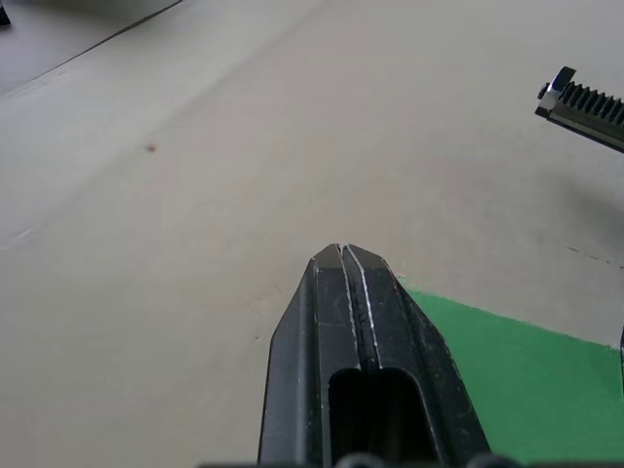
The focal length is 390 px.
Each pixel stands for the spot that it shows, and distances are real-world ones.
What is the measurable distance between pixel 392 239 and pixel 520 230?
0.046 m

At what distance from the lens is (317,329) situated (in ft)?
0.210

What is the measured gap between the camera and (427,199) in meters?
0.130

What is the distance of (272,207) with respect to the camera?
0.393ft

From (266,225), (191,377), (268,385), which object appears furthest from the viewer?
(266,225)

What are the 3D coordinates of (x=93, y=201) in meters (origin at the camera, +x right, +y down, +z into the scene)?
(-0.065, -0.009, 0.113)

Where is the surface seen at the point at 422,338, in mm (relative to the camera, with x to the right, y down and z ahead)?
(19, 18, 65)

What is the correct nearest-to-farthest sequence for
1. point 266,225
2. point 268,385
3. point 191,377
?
point 268,385 < point 191,377 < point 266,225

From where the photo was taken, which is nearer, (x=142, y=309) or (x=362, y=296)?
(x=362, y=296)

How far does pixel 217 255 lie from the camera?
0.108 metres

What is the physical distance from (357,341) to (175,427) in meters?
0.049

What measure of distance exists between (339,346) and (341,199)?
0.232 ft

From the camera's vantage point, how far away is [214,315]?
9.8cm

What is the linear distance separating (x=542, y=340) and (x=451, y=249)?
0.035 m

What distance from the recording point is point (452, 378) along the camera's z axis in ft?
0.198

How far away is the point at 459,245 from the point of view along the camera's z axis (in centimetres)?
12.1

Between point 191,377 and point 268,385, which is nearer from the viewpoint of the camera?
point 268,385

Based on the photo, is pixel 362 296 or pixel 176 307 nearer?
pixel 362 296

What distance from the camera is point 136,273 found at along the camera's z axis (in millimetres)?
102

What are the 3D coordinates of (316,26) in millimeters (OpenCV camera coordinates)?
(2, -99, 182)

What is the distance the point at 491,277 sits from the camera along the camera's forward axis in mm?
114

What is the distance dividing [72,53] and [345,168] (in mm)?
117

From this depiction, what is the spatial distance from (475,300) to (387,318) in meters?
0.053
